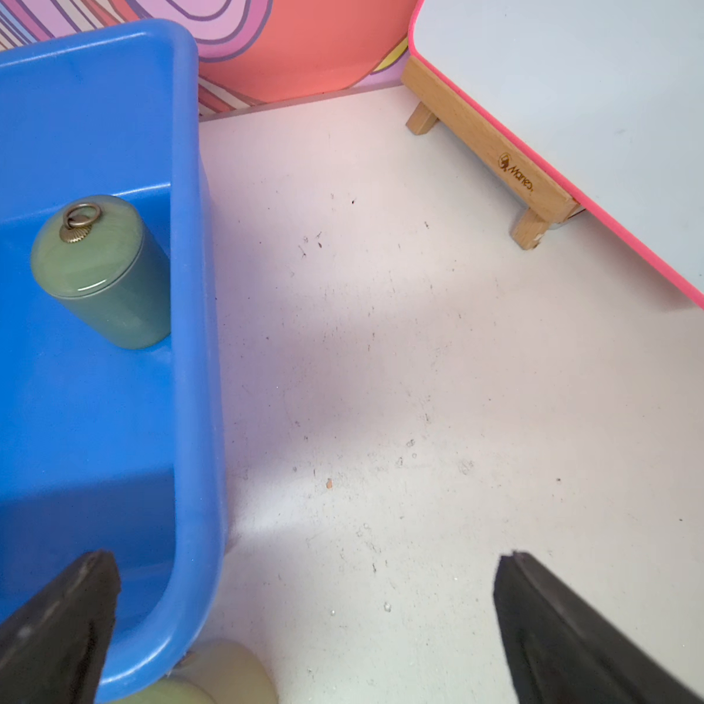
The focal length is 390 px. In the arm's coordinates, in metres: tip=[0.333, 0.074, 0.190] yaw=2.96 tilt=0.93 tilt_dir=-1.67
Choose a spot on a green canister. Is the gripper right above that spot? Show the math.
Green canister: pixel (99, 260)
Spot straight below the gripper: (342, 567)
Offset right in the image ~ -0.155 m
Offset up in the image ~ 0.169 m
Image right, in the arm's axes = (cos(yaw), sin(yaw)) = (cos(2.96), sin(2.96)) = (-0.984, 0.181)
Image up, in the arm's axes = (-sin(yaw), cos(yaw)) = (-0.181, -0.984)
Move = offset right * image right + offset up * image up = -0.155 * (-0.984, 0.181) + 0.169 * (-0.181, -0.984) = (0.122, -0.194) m
Target = tip + move = (0.333, 0.074) + (0.122, -0.194) = (0.455, -0.120) m
Length of the move = sqrt(0.122**2 + (-0.194)**2) = 0.229 m
Lined up (within 0.02 m)? 0.229 >= 0.02, so no
